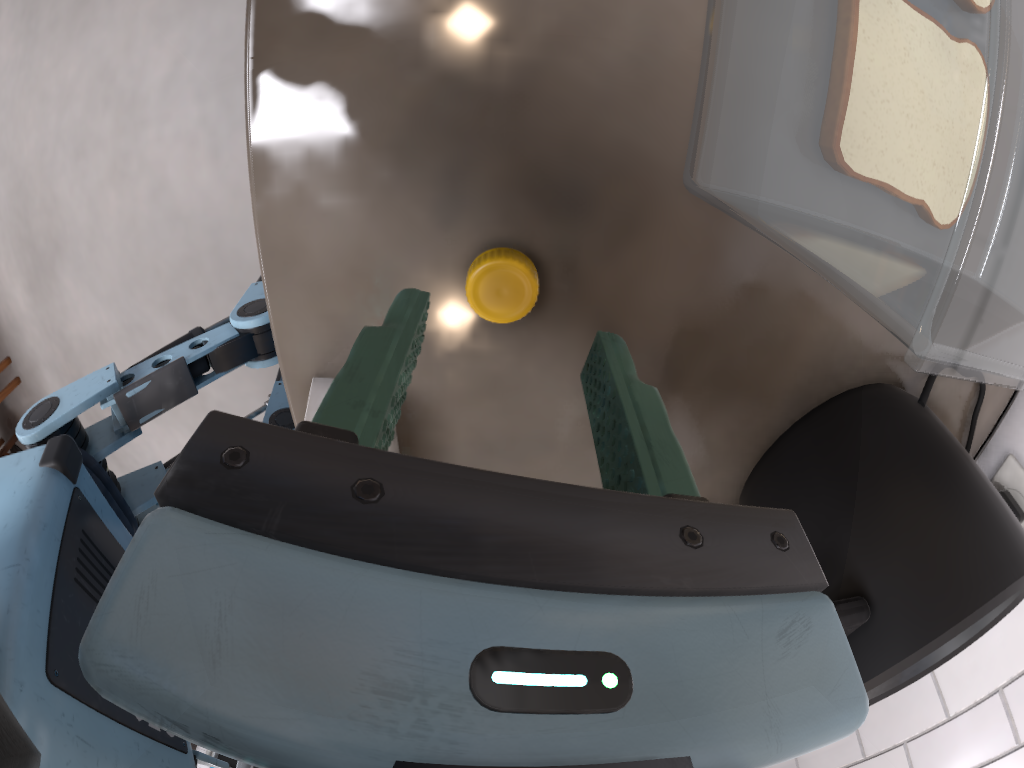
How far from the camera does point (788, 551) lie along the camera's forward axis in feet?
0.218

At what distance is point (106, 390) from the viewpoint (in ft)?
1.416

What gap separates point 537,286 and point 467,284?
0.029 m

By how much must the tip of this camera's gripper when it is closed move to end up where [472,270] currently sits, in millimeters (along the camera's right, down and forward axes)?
(-15, -30, 27)

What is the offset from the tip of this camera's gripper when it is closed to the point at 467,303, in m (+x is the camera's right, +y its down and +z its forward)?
(-0.019, -0.020, 0.048)

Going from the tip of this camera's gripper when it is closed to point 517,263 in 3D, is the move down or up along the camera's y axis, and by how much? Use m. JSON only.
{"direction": "up", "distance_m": 0.032}

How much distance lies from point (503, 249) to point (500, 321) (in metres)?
0.031

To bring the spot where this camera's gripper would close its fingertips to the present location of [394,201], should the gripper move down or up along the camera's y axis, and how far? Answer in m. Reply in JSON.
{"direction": "up", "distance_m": 0.060}

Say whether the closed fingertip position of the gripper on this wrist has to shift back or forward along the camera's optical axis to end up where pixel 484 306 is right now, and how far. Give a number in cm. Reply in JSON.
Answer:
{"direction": "forward", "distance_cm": 3.5}

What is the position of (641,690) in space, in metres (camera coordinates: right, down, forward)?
(0.015, 0.036, 0.042)

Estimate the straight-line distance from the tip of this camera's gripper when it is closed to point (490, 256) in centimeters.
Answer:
4.4

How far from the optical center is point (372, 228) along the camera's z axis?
0.585 ft

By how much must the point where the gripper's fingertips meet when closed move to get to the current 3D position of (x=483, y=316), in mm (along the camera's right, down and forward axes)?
(-11, -12, 37)

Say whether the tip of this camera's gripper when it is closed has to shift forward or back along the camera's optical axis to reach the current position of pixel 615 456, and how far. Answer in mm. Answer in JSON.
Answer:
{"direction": "back", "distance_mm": 39}

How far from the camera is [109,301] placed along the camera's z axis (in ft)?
3.449

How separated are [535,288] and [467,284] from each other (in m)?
0.028

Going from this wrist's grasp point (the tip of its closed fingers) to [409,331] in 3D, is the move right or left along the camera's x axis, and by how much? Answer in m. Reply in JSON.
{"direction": "left", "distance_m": 0.027}

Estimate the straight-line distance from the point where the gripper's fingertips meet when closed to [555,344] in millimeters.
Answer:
64

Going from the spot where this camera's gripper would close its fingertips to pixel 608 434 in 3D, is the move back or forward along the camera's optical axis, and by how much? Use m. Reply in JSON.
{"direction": "back", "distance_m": 0.032}

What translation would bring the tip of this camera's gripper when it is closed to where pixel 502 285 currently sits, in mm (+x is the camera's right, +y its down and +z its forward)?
(-3, -24, 29)
